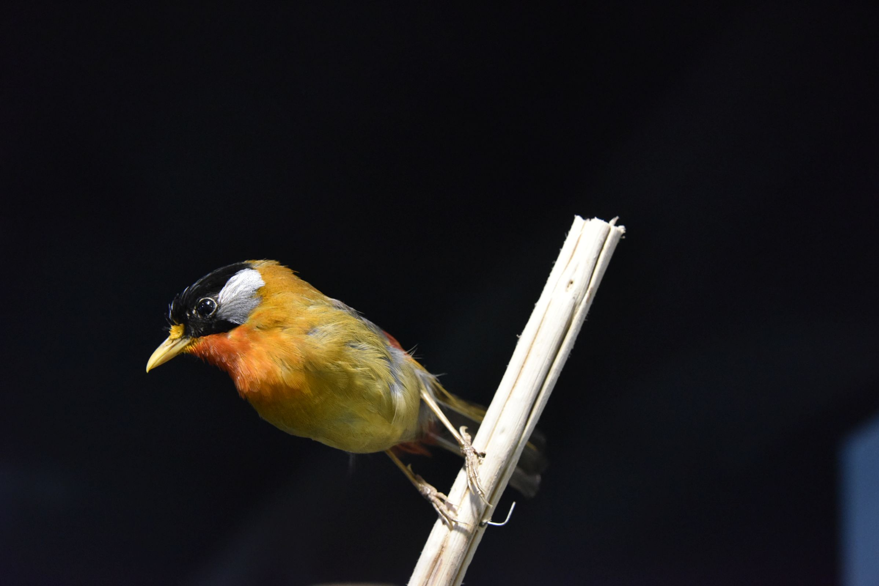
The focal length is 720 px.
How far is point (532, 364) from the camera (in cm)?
25.0
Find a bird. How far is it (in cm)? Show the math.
Position in the image: (326, 372)
Endpoints: (178, 295), (537, 484)
Size in pixels = √((537 − 178)² + (484 − 295)²) = 406 px
Actual size ≈ 13.5 cm
Distance from the camera = focal length × actual size ÷ size in pixels = 720 × 13.5 ÷ 406 = 23.9 cm
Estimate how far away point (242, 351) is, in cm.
23.2
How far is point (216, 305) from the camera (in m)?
0.234
